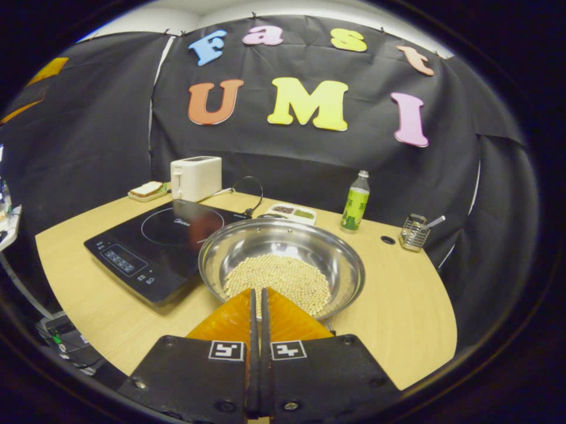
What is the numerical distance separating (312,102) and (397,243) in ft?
2.460

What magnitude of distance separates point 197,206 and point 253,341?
50.4 centimetres

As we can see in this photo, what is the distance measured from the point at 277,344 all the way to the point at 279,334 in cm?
2.0

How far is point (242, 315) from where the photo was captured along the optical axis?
0.100 metres

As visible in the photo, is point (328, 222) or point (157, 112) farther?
point (157, 112)

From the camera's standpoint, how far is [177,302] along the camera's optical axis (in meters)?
0.239

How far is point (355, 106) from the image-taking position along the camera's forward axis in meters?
0.693

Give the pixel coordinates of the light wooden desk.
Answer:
[407,318]

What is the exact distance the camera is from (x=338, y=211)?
860mm

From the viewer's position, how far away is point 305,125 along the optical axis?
777mm

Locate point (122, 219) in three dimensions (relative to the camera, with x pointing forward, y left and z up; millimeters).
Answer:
(432, 491, -23)

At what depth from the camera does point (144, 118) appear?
71.6 centimetres

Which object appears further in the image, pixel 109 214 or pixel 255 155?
pixel 255 155

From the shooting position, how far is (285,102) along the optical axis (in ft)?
2.479

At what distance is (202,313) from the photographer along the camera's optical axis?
9.17 inches

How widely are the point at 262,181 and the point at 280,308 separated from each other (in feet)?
2.666

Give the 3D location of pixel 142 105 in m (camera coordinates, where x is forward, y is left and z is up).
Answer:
(0.671, 0.746, 0.701)

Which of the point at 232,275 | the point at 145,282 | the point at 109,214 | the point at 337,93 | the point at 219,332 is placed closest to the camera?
the point at 219,332
